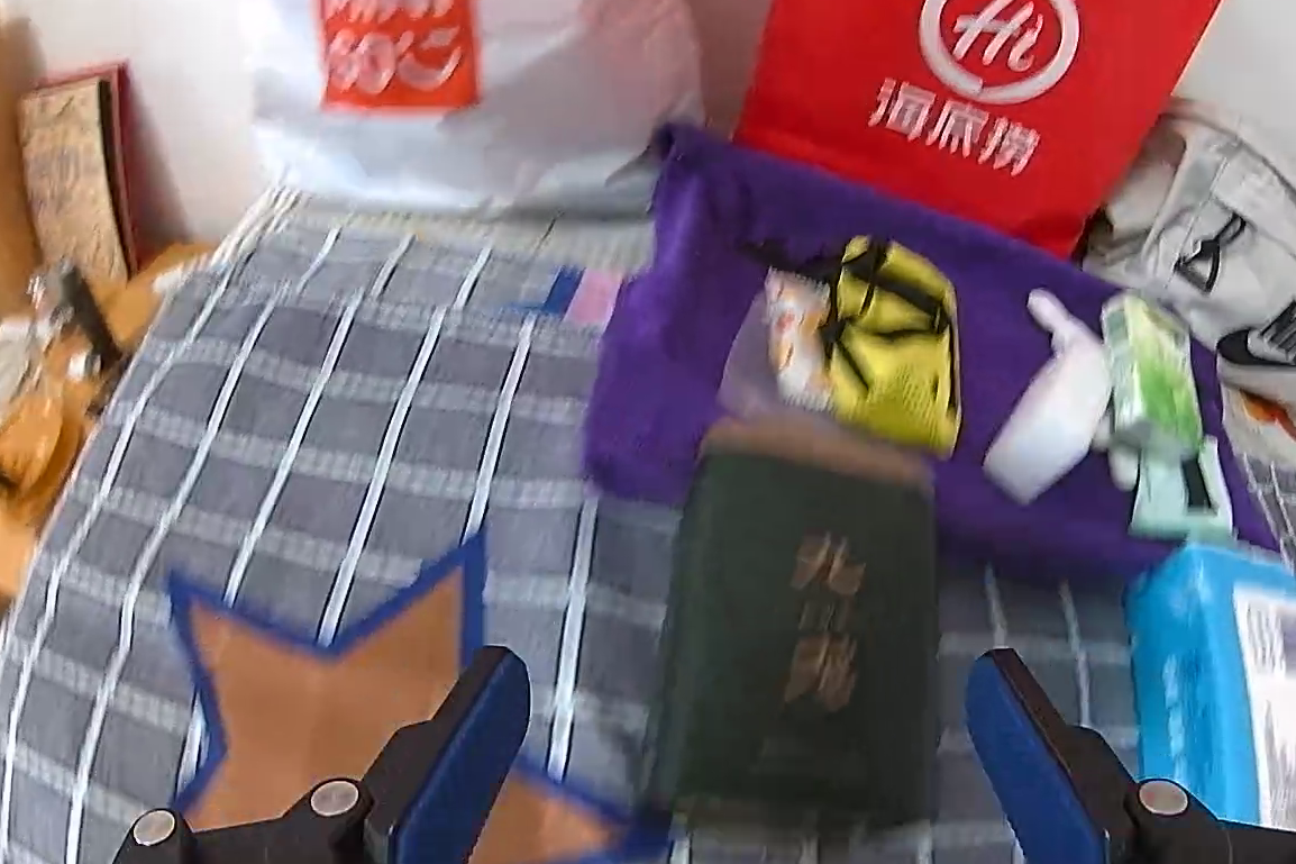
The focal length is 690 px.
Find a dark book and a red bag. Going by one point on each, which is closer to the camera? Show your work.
Dark book: pixel (800, 640), depth ~ 18.3 cm
Red bag: pixel (985, 23), depth ~ 28.1 cm
Depths: 18.3 < 28.1
Closer to the camera: dark book
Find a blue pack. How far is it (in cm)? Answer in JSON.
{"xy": [1226, 685], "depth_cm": 21.9}
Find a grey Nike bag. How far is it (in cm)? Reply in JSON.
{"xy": [1255, 281], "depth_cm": 37.3}
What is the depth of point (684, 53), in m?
0.303
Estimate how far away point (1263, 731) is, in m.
0.209
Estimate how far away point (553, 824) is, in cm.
19.2
